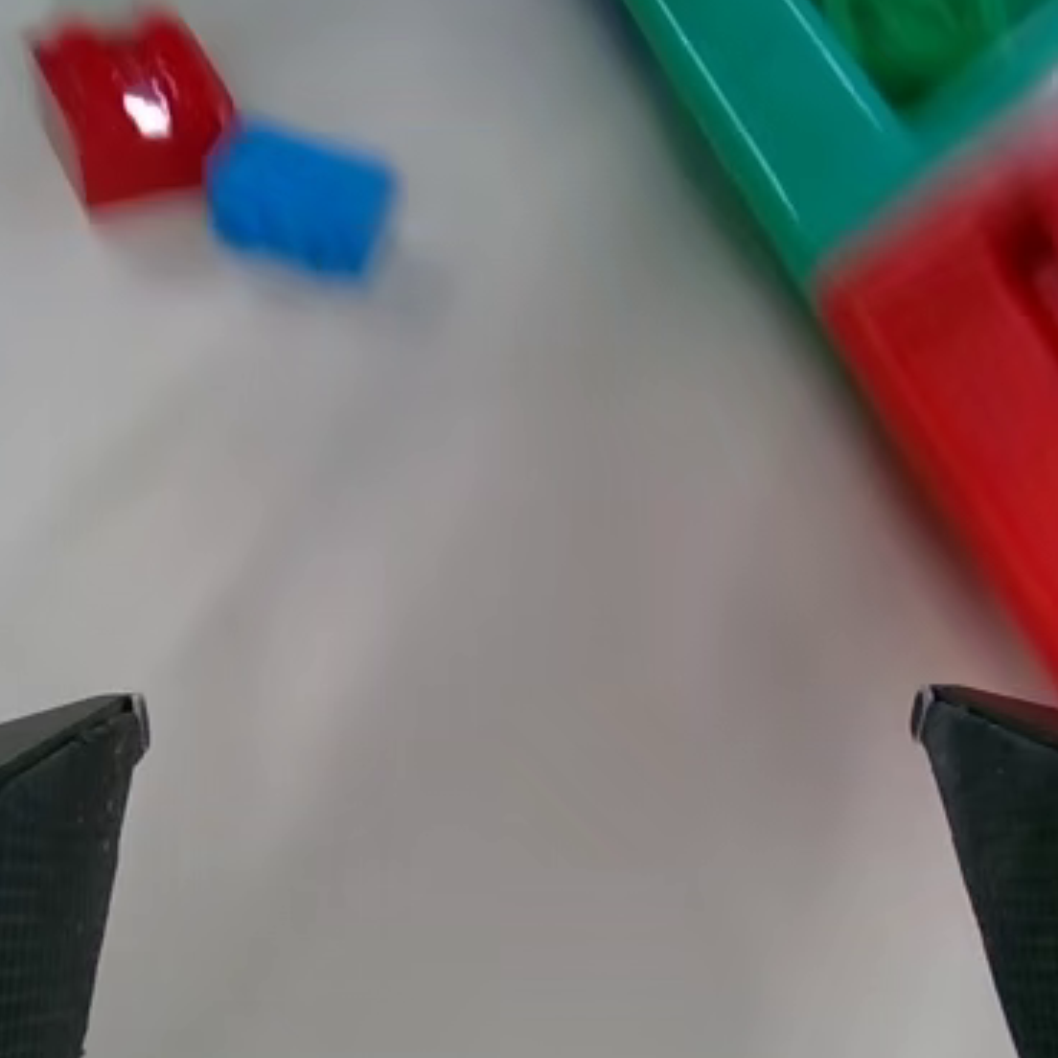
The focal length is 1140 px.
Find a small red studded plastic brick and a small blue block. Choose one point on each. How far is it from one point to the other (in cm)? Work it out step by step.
Small red studded plastic brick: pixel (133, 93), depth ≈ 21.7 cm
Small blue block: pixel (300, 199), depth ≈ 21.5 cm
Offset across the image ≈ 3.9 cm
Depth offset = 21.7 − 21.5 = 0.2 cm
Total distance = √(offset across the image² + depth offset²) = √(3.9² + 0.2²) = 3.9 cm
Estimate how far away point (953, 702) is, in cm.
10.0
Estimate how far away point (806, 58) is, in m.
0.218
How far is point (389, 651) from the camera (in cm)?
19.0
